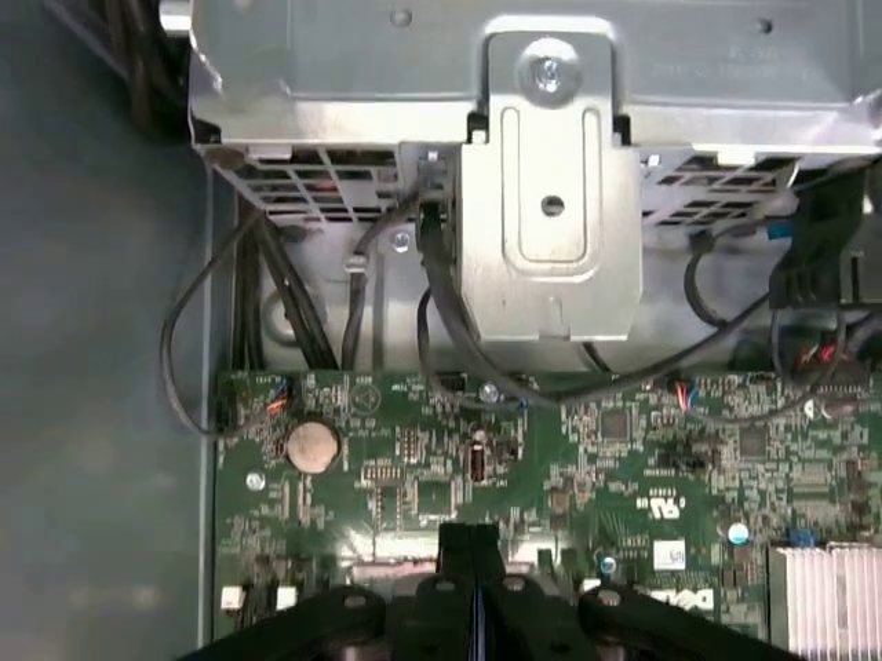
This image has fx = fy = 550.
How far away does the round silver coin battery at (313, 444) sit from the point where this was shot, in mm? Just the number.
216
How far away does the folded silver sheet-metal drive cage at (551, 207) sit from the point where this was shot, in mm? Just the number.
146
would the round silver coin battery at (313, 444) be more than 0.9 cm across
yes
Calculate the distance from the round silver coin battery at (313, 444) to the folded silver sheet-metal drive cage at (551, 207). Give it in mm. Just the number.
131
